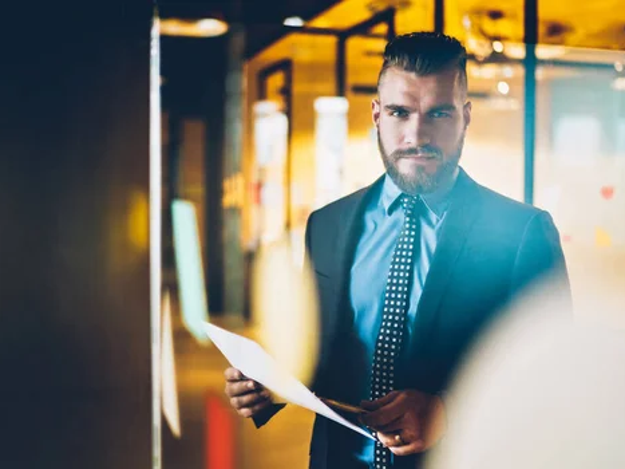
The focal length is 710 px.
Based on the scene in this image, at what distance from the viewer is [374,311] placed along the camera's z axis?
1.54 meters

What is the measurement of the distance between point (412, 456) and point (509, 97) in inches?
76.5

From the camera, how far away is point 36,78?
326cm

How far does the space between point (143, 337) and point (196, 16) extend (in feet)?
6.18

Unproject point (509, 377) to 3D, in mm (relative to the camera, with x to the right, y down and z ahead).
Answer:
(538, 390, 1953)

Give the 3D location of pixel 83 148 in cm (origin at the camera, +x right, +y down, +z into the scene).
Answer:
(-107, -40, 334)

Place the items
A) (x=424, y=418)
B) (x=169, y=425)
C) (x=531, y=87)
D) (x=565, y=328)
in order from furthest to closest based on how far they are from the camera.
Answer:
1. (x=169, y=425)
2. (x=531, y=87)
3. (x=565, y=328)
4. (x=424, y=418)

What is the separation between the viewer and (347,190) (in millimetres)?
2822

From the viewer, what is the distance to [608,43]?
3.71 meters

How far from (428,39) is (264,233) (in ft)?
8.83

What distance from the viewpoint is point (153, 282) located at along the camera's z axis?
3.43 metres

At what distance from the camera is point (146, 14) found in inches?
131

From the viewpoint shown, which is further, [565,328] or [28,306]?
[28,306]

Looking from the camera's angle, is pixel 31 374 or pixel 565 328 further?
pixel 31 374

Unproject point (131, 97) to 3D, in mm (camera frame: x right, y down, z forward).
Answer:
(-857, -651, 3390)

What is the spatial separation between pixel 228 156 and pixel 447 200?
3.78m

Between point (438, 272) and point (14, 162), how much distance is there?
8.10 ft

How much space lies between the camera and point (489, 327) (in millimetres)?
1463

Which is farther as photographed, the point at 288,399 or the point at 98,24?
the point at 98,24

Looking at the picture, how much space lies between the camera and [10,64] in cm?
323

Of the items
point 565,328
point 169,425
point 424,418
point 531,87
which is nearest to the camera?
point 424,418

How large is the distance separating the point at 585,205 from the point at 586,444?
4.12 ft

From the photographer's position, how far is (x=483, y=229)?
4.80 ft
